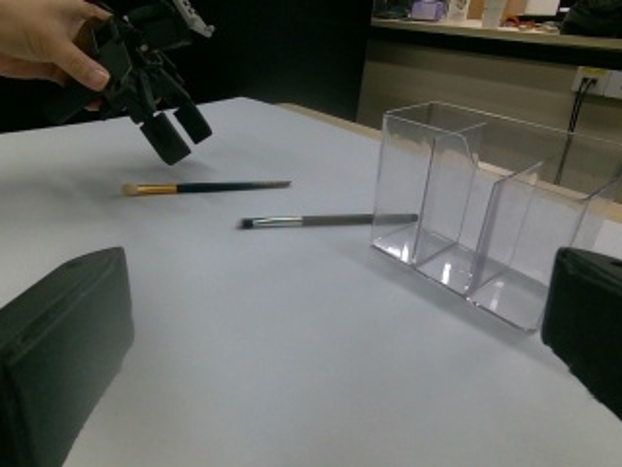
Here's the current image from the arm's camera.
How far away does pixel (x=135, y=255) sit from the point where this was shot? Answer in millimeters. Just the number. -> 299
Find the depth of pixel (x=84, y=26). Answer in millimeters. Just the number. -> 335
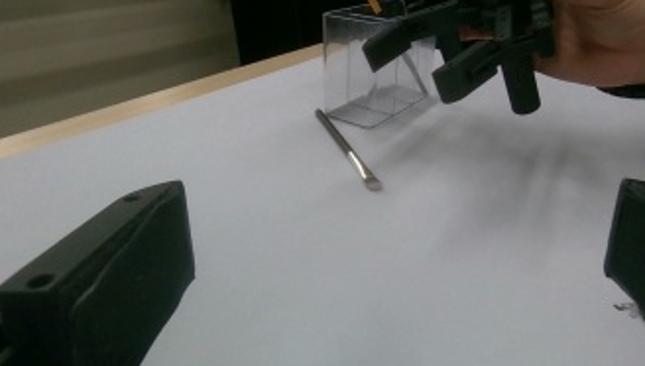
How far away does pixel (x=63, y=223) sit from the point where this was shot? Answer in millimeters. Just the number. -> 291
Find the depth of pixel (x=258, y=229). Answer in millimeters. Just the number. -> 283
